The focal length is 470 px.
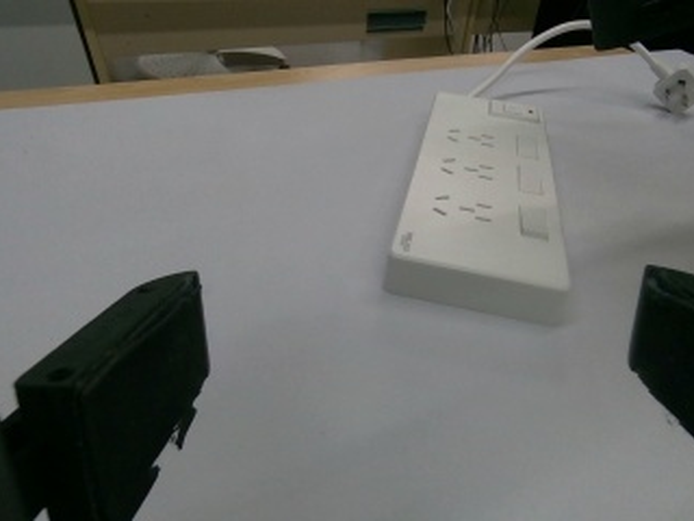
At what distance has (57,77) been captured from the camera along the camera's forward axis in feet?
4.07

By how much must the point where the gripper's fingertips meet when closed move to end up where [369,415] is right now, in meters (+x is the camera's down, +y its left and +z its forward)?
(0.054, 0.006, 0.073)

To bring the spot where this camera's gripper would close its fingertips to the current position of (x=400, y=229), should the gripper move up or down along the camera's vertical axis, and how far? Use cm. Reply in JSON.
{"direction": "up", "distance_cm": 2.3}

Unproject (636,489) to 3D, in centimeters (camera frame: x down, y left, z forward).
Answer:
(8.4, -10.6, 16.6)

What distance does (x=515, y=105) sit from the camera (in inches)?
14.29

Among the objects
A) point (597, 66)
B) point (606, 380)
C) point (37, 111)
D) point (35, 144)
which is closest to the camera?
point (606, 380)

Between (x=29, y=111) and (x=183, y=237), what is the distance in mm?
209

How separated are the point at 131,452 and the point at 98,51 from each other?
1449 mm

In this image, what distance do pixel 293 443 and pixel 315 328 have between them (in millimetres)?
56

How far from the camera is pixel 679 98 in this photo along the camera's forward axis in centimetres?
42.2

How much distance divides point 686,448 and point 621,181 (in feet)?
0.70

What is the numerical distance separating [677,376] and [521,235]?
16.2 centimetres

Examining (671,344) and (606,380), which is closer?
(671,344)

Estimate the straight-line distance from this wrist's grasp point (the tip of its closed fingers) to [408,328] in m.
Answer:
0.11

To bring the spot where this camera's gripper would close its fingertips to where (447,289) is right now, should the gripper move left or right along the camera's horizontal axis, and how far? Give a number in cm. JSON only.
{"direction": "right", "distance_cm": 3.4}

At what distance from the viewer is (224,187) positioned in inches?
11.96

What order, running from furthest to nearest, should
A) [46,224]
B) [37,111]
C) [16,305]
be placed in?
[37,111], [46,224], [16,305]

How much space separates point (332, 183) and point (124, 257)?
0.13 metres

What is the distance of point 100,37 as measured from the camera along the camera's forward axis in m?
1.24

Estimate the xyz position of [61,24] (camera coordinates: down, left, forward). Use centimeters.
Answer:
(-57.9, 70.0, 118.3)

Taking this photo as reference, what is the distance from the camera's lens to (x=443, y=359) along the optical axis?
0.682ft

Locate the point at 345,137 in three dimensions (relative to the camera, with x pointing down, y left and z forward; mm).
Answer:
(-94, 0, 363)

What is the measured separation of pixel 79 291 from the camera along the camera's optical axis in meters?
0.23

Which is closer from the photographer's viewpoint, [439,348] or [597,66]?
[439,348]

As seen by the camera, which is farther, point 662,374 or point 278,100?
point 278,100

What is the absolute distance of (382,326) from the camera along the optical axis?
8.71 inches

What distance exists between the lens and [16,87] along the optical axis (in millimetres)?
1216
